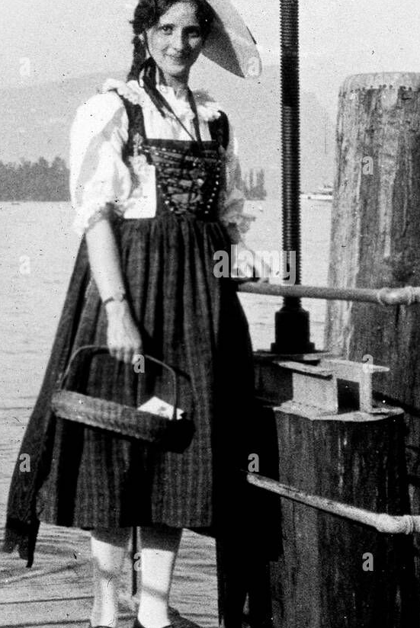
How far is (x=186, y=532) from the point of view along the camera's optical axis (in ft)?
35.8

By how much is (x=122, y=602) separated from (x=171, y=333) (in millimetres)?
1323

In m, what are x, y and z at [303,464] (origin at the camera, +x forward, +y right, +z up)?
(3.39, 0.22, -0.36)

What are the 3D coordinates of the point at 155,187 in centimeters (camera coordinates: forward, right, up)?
(342, -13, 30)

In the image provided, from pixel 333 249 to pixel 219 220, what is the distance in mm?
541

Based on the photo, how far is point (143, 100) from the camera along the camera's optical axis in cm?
344

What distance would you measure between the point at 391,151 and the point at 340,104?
23 cm

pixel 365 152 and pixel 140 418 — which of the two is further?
pixel 365 152

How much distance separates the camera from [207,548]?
10.4 metres

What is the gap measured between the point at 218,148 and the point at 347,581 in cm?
110

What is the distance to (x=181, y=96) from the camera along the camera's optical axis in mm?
3509

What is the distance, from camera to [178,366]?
11.2 feet

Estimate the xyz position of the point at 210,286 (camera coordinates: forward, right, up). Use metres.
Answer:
(3.43, 0.00, 0.07)

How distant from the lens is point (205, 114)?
11.6ft

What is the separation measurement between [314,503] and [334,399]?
30cm

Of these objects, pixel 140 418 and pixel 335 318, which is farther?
pixel 335 318

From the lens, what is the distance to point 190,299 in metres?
3.41

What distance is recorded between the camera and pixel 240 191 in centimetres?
362

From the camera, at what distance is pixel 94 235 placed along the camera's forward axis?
3331 millimetres

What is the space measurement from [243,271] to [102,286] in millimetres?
447
